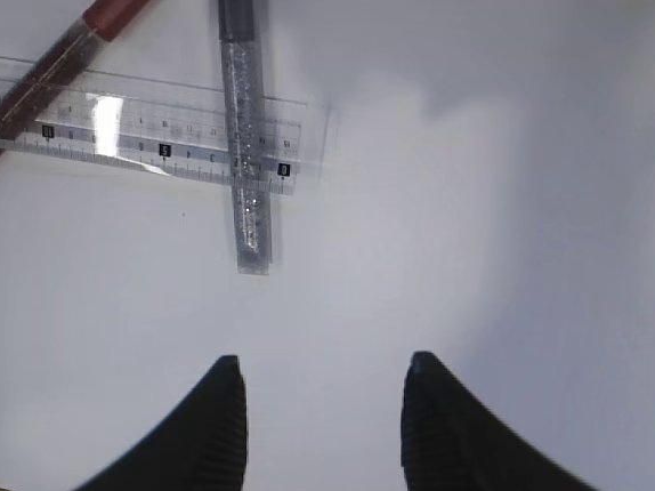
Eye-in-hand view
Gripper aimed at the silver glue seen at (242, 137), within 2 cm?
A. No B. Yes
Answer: A
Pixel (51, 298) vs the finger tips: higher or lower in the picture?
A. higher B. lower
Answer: A
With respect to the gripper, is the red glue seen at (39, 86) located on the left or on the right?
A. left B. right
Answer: A
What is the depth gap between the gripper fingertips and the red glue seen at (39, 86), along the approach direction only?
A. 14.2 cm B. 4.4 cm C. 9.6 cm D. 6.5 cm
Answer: A
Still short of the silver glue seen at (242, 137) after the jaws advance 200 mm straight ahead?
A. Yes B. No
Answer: B
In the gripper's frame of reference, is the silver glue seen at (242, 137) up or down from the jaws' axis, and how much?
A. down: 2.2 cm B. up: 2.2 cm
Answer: B
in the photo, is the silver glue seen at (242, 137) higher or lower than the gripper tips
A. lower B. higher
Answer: B
